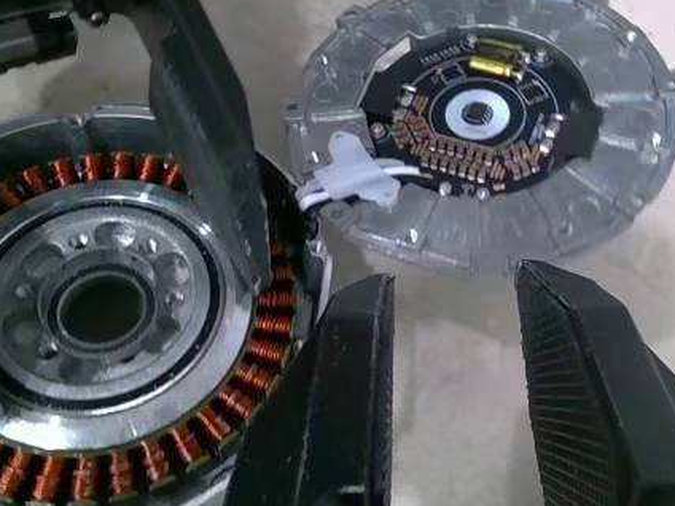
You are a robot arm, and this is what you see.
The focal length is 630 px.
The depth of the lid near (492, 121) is 147 mm.
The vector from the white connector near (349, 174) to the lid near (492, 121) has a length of 37 mm.
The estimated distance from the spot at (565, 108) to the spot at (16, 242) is 126 mm.
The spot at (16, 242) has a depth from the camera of 139 mm.
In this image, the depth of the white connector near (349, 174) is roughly 140 mm.
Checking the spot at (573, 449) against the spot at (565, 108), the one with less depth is the spot at (573, 449).
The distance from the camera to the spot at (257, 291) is 136 mm.
